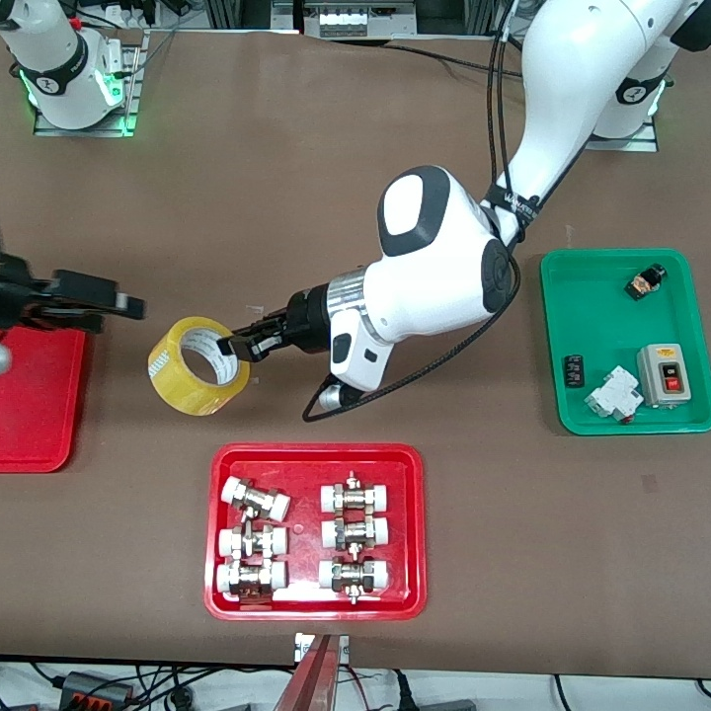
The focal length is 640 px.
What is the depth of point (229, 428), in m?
1.081
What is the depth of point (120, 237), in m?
1.192
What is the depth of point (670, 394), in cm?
103.9
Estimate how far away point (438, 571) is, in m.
1.002
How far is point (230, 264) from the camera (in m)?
1.179
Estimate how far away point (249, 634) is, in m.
0.970
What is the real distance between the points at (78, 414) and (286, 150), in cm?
62.1
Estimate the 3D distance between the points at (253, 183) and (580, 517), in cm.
83.2
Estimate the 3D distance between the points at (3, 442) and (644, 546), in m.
1.050
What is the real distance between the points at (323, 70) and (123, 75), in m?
0.404
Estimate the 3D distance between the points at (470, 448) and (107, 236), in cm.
75.9
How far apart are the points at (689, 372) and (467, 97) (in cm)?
67.3
